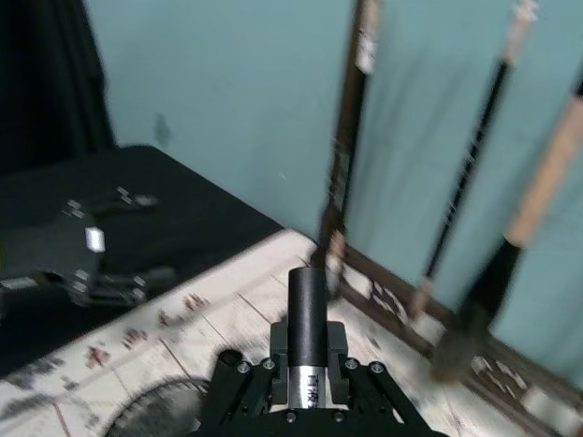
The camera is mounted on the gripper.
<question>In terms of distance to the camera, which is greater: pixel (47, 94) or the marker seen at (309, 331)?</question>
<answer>Pixel (47, 94).</answer>
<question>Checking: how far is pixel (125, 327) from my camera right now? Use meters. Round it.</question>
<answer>Around 0.38m.</answer>
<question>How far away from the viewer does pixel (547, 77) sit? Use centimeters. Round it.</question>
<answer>Around 27cm.</answer>
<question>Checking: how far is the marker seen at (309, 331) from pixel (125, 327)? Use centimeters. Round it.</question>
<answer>Around 30cm.</answer>
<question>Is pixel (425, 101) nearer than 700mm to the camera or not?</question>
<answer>Yep.</answer>
